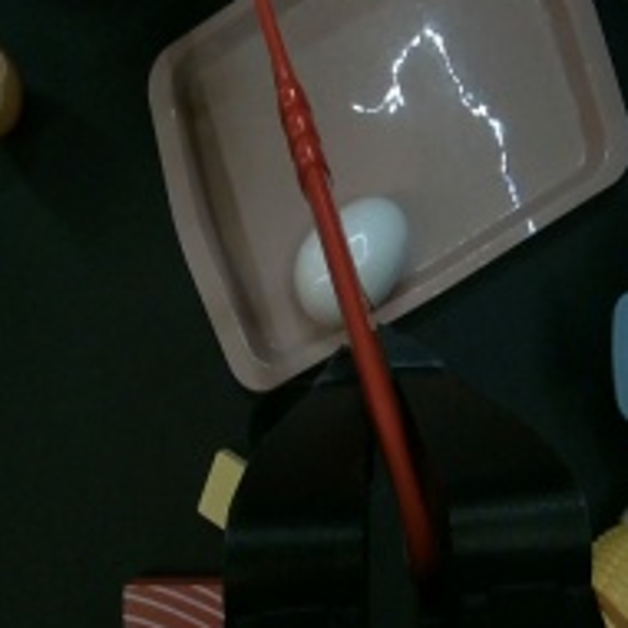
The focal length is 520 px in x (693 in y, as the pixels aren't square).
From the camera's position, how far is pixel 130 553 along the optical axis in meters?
0.296

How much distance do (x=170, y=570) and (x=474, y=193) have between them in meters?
0.225

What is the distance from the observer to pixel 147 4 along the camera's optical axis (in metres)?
0.321

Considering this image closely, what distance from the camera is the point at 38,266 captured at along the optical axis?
0.320m

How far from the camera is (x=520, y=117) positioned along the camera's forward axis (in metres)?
0.269

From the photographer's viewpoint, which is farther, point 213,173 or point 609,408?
point 213,173

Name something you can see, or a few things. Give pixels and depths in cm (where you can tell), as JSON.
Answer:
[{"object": "knife", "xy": [305, 153]}, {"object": "white egg", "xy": [355, 259]}, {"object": "pink tray", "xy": [527, 21], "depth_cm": 27.2}]

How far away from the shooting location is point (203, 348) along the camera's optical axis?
29.7 cm

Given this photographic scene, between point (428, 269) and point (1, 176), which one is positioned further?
point (1, 176)

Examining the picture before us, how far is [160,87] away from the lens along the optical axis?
30.2 centimetres

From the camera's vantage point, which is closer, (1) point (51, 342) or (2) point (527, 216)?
(2) point (527, 216)

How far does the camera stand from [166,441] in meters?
0.297

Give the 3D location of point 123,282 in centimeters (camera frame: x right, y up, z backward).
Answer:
(-11.0, 1.4, -30.9)

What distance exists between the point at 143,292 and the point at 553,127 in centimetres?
23.8

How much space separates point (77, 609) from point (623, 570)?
0.280 m

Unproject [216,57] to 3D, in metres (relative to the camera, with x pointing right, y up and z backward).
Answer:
(-0.057, 0.113, -0.306)

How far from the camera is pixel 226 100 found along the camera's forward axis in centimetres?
30.4

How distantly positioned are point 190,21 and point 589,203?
0.797ft
